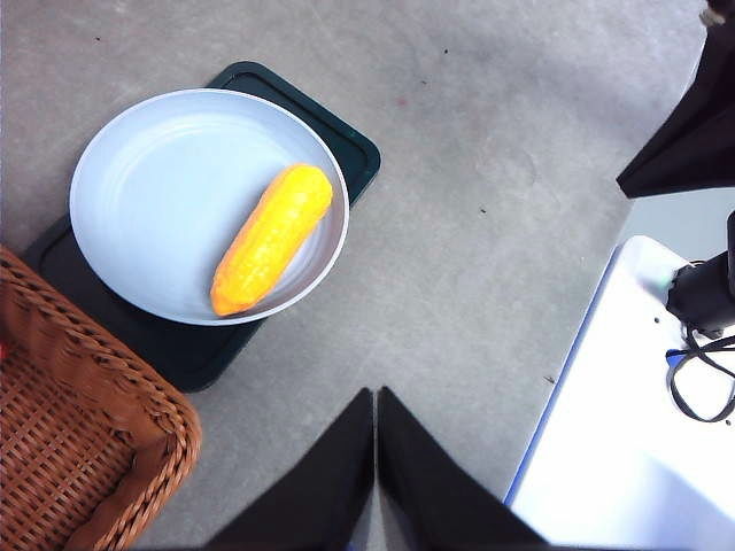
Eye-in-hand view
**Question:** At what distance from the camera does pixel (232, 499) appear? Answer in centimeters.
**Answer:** Approx. 35.8 centimeters.

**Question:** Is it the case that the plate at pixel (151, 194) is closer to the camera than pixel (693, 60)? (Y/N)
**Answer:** Y.

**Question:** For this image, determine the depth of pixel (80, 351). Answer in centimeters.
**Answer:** Approx. 32.1 centimeters.

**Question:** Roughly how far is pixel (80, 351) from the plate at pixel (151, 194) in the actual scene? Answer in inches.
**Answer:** Approx. 5.8 inches.

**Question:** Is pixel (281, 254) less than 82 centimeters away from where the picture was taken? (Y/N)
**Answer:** Y.

